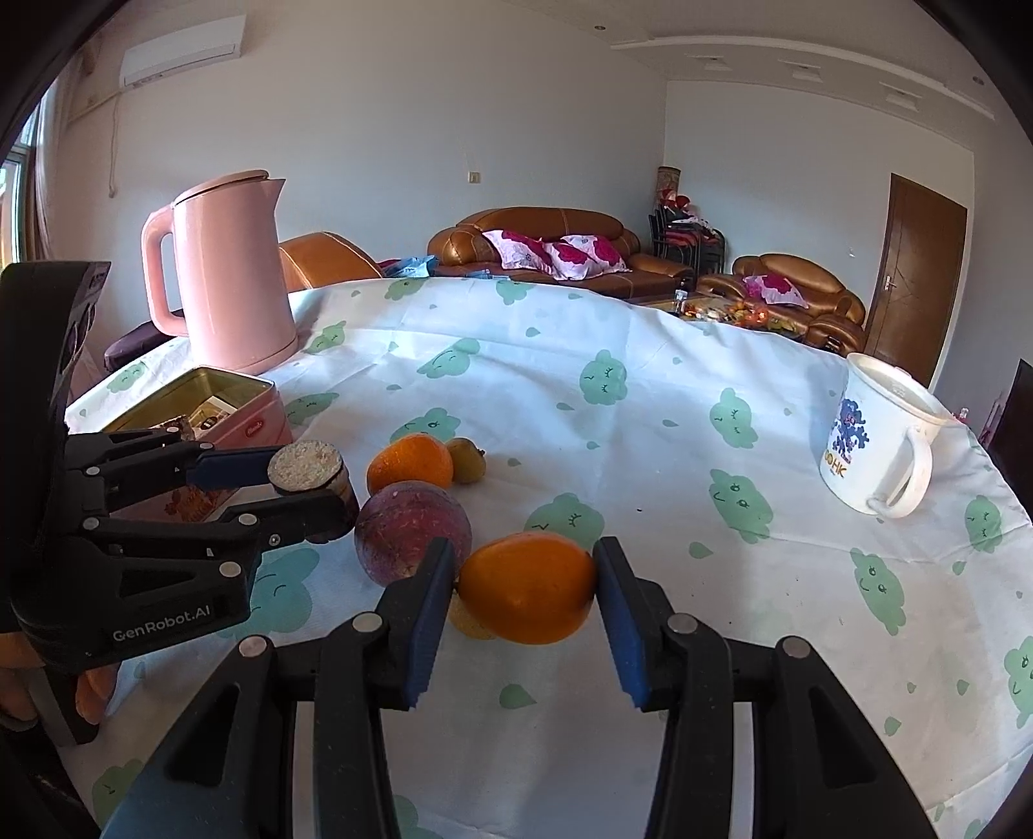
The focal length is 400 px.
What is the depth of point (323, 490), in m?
0.15
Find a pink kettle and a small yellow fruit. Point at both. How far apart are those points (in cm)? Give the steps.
Pink kettle: pixel (238, 324), depth ≈ 32.9 cm
Small yellow fruit: pixel (468, 458), depth ≈ 22.6 cm
Difference across the image ≈ 30.3 cm
Depth difference = 32.9 − 22.6 = 10.3 cm
Straight-line distance = √(difference across the image² + depth difference²) = √(30.3² + 10.3²) = 32.0 cm
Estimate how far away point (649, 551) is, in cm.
19.2
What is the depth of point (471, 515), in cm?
21.2
